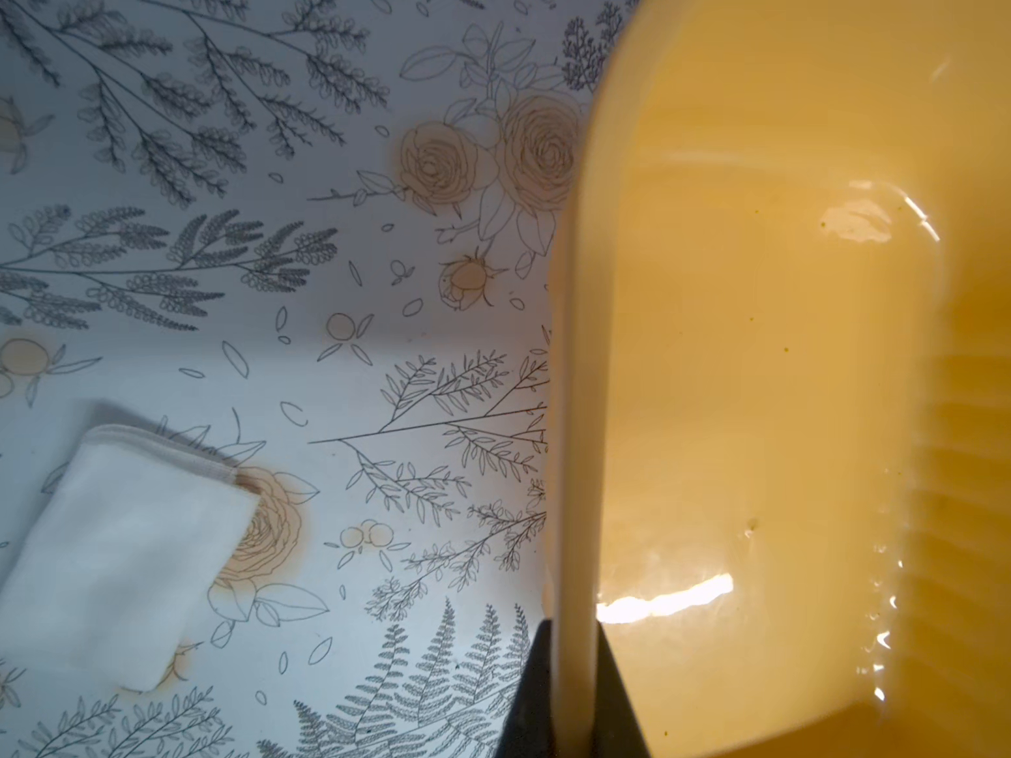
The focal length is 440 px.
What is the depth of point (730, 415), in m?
0.134
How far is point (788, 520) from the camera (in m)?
0.146
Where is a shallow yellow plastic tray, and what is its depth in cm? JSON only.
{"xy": [779, 421], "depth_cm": 13.9}
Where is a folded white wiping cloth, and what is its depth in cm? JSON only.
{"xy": [114, 556], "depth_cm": 14.9}
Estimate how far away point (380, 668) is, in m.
0.185
